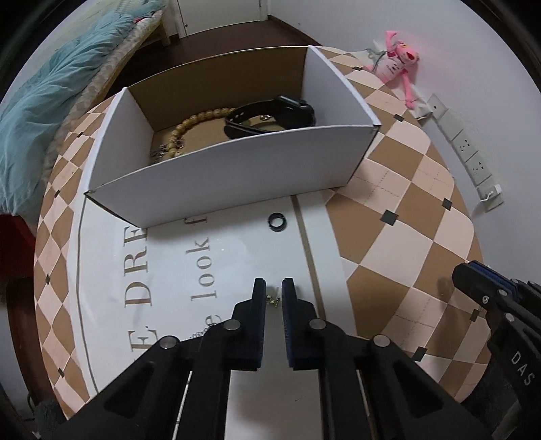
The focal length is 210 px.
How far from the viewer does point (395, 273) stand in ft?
0.449

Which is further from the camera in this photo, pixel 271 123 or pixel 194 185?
pixel 271 123

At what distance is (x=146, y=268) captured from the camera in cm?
14.1

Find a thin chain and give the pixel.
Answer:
(200,333)

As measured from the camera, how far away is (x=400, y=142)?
17.8 cm

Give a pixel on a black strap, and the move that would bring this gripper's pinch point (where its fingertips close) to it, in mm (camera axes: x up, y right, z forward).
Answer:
[271,117], offset (145, 0, 53)

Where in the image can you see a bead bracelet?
(189, 125)

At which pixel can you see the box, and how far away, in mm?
[237,176], 118 mm

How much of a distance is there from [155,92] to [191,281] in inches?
6.84

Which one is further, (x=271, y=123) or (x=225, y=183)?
(x=271, y=123)

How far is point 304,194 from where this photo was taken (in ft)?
0.521

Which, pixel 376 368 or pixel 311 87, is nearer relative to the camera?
pixel 376 368

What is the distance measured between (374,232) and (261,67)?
0.575 ft

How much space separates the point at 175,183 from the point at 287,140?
67mm

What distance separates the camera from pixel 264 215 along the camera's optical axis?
0.154m

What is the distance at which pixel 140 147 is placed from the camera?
155 millimetres

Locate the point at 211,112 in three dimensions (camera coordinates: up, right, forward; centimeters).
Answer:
(12.0, -6.0, 18.1)

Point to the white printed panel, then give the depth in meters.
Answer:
(237,257), 0.144 meters

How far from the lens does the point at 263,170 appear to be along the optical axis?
118 millimetres

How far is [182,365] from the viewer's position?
0.200ft

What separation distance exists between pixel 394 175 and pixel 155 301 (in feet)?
0.753

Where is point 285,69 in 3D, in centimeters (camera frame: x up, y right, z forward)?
(15.2, 1.4, 15.3)
